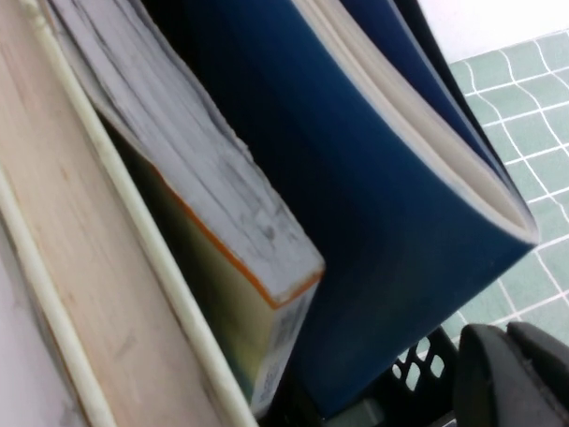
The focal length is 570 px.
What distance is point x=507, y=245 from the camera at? 98 millimetres.
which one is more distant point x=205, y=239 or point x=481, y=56 Point x=481, y=56.
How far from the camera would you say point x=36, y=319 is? 97 millimetres.
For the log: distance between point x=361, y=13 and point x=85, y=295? 76 millimetres.
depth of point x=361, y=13 117 millimetres.
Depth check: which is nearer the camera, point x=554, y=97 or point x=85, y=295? Point x=85, y=295.
